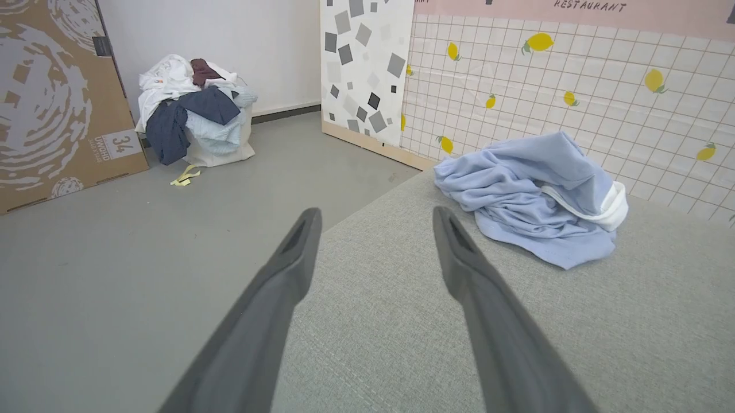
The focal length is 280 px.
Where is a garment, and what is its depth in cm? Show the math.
Location: (506, 181)
Endpoints: (485, 148), (604, 256)
Size in the image = √((604 - 485)² + (256 - 148)²) = 161 px
Real size ≈ 17.4 cm
Depth = focal length × real size / size in the image = 280 × 17.4 / 161 = 30.3 cm
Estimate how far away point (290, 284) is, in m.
0.08
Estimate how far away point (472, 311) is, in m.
0.07
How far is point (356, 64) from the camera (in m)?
1.29
